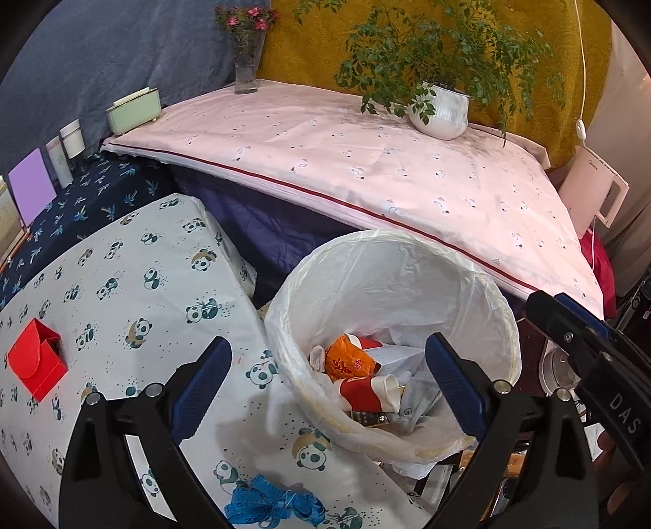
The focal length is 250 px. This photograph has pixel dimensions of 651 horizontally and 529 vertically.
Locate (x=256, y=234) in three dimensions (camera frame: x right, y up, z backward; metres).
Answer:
(-0.197, 0.083, -0.685)

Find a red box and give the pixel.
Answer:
(36,362)

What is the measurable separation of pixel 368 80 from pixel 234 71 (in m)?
0.810

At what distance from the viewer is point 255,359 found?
19.7cm

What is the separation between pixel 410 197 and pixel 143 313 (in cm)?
35.2

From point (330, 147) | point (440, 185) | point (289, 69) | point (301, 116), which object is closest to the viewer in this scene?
point (440, 185)

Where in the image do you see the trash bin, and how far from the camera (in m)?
(501,309), 0.231 m

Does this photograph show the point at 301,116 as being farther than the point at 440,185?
Yes

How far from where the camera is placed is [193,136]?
0.410 meters

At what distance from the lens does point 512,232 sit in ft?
0.949

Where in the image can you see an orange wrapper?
[350, 362]

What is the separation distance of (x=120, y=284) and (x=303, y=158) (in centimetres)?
30.3

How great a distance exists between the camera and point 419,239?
0.935 feet

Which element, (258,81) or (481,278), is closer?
(481,278)

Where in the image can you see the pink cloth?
(366, 171)

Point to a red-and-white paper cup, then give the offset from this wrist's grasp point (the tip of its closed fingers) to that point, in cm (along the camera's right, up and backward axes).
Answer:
(372,394), offset (6.0, -13.4, -16.0)

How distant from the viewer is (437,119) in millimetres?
479

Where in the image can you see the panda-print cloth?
(121, 285)

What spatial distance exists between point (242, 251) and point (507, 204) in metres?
0.702

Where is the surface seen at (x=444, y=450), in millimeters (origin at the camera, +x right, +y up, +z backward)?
(90, -142, -135)

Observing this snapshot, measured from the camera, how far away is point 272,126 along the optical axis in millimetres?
486

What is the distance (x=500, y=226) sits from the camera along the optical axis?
0.296 m

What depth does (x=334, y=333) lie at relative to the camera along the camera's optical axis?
1.276 ft
